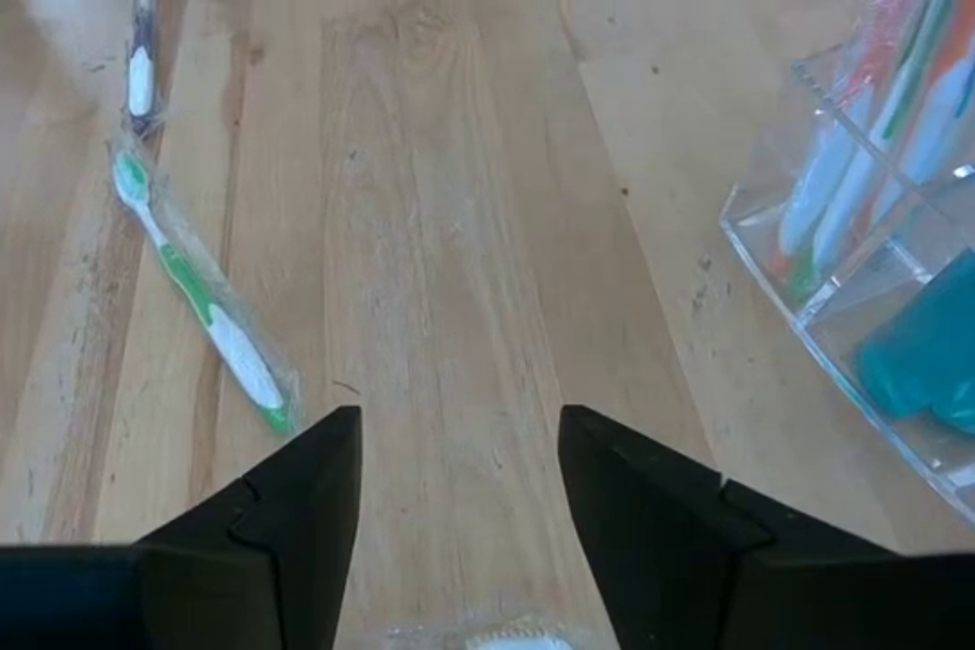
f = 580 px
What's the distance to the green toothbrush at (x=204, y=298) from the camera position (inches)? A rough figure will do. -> 10
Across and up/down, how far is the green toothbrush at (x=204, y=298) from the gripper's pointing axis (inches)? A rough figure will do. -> 4 to the left, 1 down
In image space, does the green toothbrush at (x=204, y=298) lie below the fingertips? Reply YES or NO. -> NO.
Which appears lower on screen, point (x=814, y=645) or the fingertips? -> Point (x=814, y=645).
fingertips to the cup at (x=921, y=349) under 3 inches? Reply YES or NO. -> NO.
